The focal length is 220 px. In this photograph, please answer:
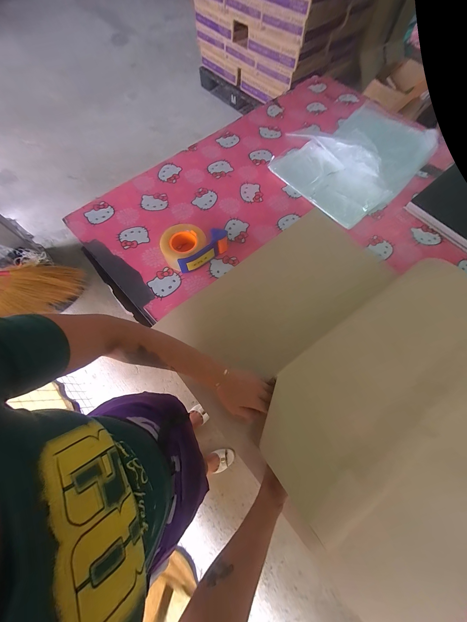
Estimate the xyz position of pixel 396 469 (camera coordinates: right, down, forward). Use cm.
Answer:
(29.2, 28.4, 39.9)

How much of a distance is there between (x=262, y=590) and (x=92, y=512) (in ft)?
4.759

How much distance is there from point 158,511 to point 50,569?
0.597ft

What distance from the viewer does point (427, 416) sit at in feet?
1.422

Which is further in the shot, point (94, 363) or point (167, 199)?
point (94, 363)

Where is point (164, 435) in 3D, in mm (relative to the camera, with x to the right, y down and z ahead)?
(-138, 250, 448)

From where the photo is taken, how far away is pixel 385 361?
541mm

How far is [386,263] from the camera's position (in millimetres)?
646

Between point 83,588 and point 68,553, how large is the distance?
2.7 cm

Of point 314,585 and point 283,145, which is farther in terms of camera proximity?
point 314,585

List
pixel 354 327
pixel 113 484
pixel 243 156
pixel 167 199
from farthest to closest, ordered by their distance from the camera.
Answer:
pixel 243 156
pixel 167 199
pixel 354 327
pixel 113 484

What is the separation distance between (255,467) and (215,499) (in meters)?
1.047

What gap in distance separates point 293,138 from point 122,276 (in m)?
0.790

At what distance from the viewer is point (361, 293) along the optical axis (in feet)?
1.992

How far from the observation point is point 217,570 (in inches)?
12.58

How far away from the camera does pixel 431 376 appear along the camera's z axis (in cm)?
47.1

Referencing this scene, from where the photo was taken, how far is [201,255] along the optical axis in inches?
22.65

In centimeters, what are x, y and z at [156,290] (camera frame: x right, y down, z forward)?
(-20.2, -5.3, 58.4)

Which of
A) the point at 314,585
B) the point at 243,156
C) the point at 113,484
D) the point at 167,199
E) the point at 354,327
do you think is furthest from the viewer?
the point at 314,585

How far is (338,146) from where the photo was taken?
0.755 metres

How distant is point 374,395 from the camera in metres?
0.512

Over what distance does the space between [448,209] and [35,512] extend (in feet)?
3.521
